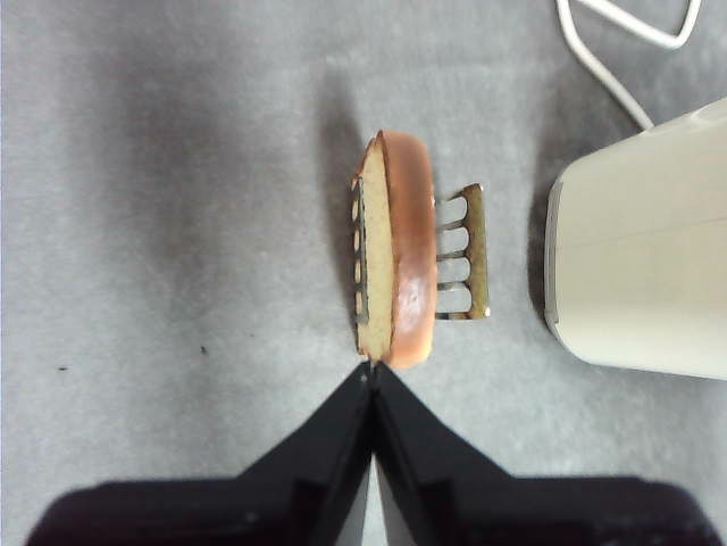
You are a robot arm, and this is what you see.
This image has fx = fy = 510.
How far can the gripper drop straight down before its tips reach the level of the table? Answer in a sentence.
The tips are 205 mm up.
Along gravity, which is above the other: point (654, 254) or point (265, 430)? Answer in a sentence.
Point (654, 254) is higher.
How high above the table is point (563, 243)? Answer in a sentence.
Its height is 40 mm.
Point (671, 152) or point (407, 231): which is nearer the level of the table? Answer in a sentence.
It's point (671, 152).
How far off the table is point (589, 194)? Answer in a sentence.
It's 59 mm up.
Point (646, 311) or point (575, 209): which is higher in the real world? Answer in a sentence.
Point (646, 311) is higher.
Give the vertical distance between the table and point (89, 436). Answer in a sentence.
It's 0 mm up.
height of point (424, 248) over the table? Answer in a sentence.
Its height is 142 mm.
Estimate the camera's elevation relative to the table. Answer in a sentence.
It's 324 mm up.
